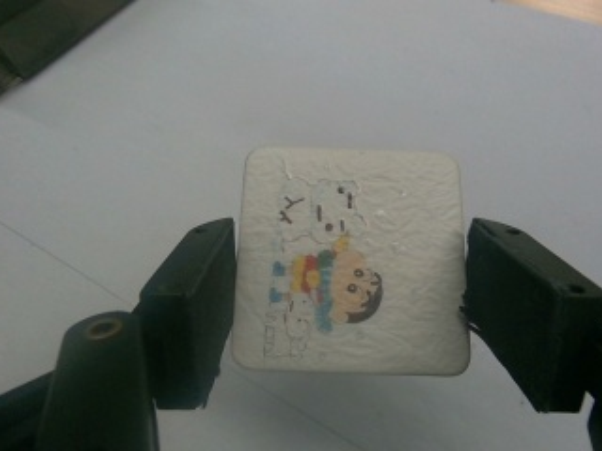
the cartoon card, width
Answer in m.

0.052 metres

